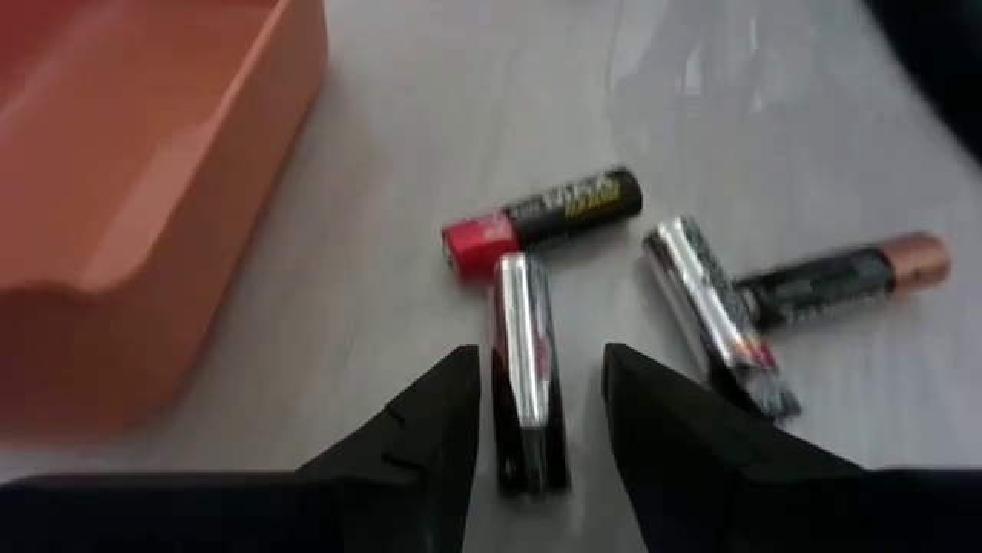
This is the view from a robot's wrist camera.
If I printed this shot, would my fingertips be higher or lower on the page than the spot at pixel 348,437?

In the shot, the fingertips appear higher than the spot at pixel 348,437.

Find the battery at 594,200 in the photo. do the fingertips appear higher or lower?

The fingertips are lower in the photo.

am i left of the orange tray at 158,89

no

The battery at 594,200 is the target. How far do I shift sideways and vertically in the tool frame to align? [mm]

In the tool frame, pointing the fingers straight at the battery at 594,200 calls for a shift of 14 millimeters to the right and 32 millimeters up.

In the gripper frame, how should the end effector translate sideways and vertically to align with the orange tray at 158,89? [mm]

Move 112 millimeters to the left and 59 millimeters up.

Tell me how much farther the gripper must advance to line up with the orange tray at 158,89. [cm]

Still 6.2 centimeters.

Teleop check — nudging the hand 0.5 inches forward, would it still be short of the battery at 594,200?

yes

